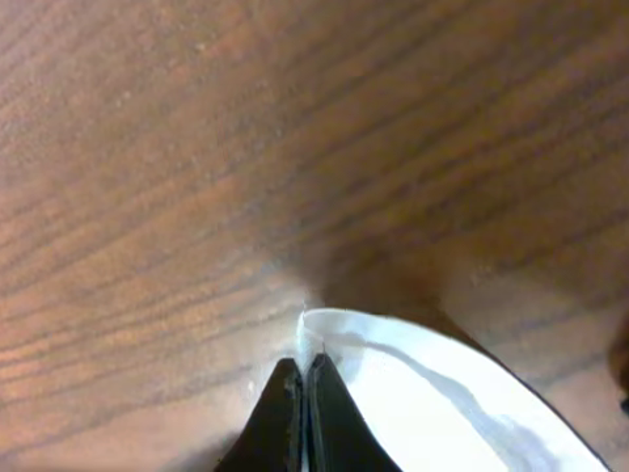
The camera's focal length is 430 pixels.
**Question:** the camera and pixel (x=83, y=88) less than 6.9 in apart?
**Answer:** yes

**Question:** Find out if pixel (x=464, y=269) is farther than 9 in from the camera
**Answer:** no

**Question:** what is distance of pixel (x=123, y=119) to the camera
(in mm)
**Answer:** about 117 mm

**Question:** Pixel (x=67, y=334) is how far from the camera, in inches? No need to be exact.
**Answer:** about 5 in

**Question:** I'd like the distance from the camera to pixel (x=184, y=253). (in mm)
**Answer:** about 120 mm

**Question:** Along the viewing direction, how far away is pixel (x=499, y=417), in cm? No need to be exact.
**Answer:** about 10 cm

